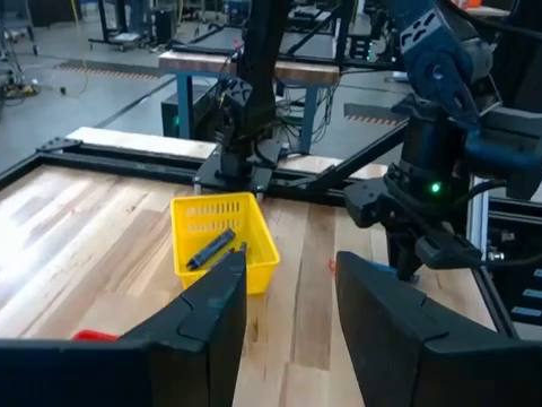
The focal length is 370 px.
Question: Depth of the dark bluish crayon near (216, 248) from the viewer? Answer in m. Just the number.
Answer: 0.482

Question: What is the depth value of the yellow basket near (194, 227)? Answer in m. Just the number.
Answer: 0.514

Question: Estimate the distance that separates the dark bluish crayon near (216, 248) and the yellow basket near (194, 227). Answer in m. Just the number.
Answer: 0.054

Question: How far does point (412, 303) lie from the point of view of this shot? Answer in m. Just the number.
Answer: 0.072

